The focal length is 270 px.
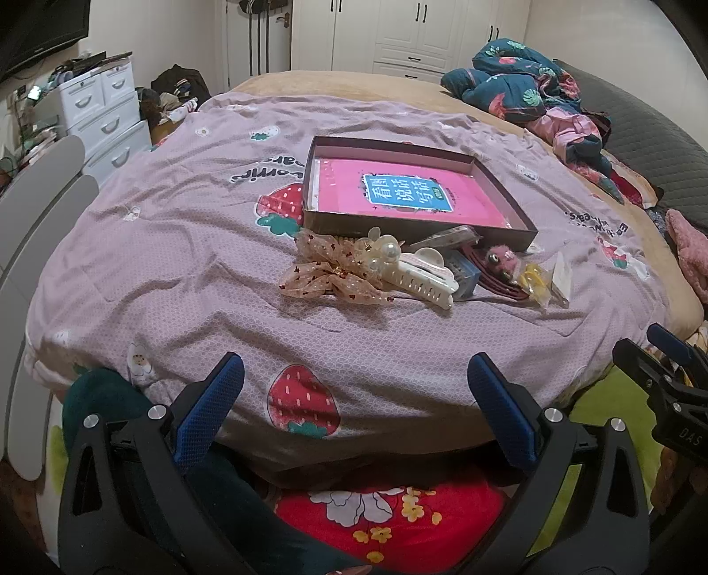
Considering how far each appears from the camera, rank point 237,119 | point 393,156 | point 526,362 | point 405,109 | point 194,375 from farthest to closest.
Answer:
point 405,109
point 237,119
point 393,156
point 526,362
point 194,375

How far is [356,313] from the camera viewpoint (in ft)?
0.771

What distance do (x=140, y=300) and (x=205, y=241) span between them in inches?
3.88

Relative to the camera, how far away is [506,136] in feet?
2.279

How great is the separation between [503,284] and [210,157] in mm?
477

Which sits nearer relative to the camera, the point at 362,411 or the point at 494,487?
the point at 362,411

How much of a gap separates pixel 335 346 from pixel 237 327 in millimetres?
78

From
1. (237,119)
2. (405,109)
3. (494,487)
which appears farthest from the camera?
(405,109)

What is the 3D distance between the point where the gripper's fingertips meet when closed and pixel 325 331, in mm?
87

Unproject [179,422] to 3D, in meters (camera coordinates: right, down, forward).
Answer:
(-0.053, 0.043, 0.062)

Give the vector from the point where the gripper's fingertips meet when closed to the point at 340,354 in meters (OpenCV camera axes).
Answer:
(-0.010, 0.019, 0.068)

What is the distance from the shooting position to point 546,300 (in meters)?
0.245

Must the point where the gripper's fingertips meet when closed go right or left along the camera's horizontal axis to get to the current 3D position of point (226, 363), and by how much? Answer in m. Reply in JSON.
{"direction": "left", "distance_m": 0.051}

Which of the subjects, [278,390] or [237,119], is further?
[237,119]

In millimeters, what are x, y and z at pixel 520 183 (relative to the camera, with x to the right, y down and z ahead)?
(346, -204, 461)

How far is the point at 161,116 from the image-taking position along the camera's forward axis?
1.076 m

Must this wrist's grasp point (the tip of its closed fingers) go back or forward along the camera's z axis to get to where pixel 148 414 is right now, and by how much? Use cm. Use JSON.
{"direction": "back", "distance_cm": 7.1}

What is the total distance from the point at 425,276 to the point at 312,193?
0.197 m

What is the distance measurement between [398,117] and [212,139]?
0.453 m

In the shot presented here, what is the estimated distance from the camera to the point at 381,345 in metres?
0.212

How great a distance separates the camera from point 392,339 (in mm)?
218

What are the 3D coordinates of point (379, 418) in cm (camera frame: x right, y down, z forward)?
(2.0, 10.5, 19.0)

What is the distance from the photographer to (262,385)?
188 millimetres

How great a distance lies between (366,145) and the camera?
16.65 inches

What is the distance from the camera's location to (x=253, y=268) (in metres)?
0.249

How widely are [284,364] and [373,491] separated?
0.606 ft

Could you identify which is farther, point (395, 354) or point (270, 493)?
point (270, 493)
